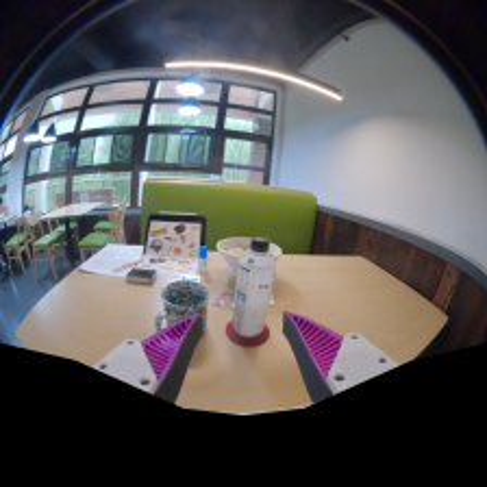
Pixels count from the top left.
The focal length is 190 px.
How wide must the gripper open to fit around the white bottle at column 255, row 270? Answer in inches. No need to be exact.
Approx. 2 inches.
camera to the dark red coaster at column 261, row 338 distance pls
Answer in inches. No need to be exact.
Approx. 13 inches.
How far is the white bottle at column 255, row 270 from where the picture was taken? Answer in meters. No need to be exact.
Approx. 0.30 meters.
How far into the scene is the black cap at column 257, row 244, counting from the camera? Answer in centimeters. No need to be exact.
Approx. 30 centimeters.
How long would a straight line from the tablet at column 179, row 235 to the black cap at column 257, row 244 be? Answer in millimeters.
Approx. 505 millimeters.
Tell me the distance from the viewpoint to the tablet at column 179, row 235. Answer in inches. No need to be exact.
Approx. 28 inches.
